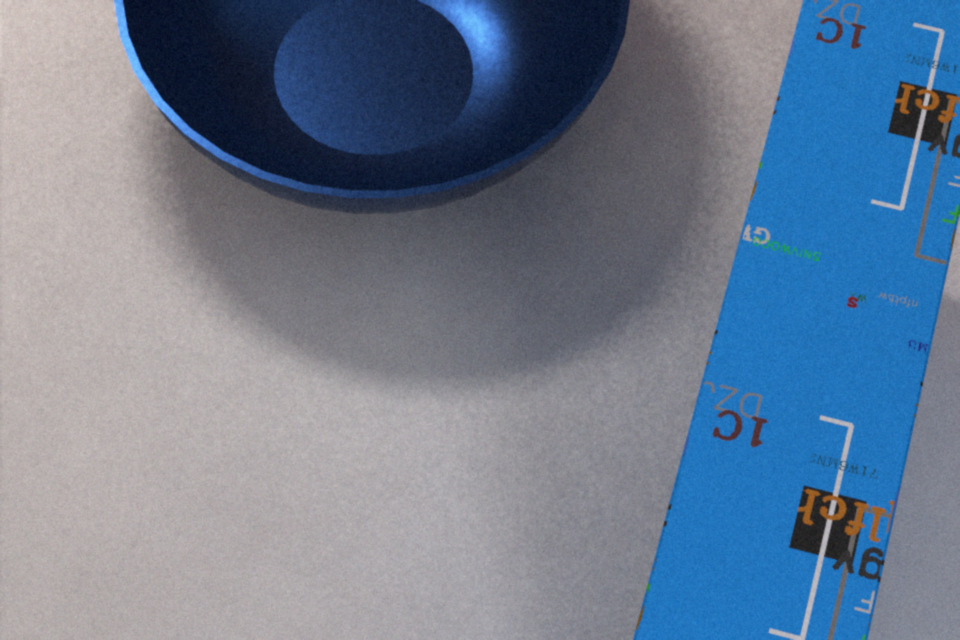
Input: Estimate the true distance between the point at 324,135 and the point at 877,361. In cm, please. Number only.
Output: 31.8
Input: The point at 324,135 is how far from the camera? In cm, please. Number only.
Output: 96.6
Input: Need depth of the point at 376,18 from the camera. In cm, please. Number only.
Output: 99.4
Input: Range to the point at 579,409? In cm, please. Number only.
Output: 91.6
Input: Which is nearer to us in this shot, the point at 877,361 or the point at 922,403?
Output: point at 877,361
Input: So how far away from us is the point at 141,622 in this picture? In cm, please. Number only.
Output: 87.0
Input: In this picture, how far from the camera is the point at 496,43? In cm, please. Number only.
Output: 98.7
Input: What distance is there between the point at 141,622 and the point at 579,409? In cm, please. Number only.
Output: 16.9
